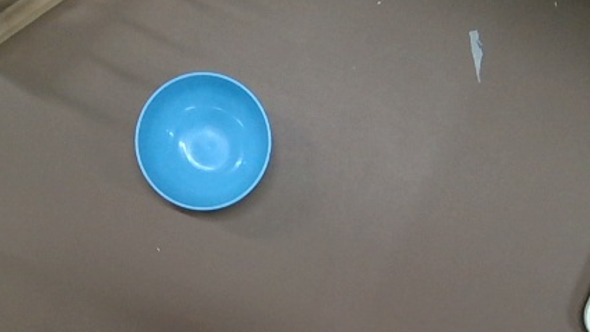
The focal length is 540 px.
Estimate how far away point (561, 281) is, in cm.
58.2
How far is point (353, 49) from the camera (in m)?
0.568
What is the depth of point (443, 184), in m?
0.577
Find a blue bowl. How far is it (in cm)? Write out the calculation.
Location: (201, 129)
Opposite edges: (204, 72), (204, 210)
Apparent span = 210 - 72 = 138 px
Actual span ≈ 13.6 cm
Distance from the camera = focal length · actual span / apparent span = 540 · 13.6 / 138 = 53.2 cm
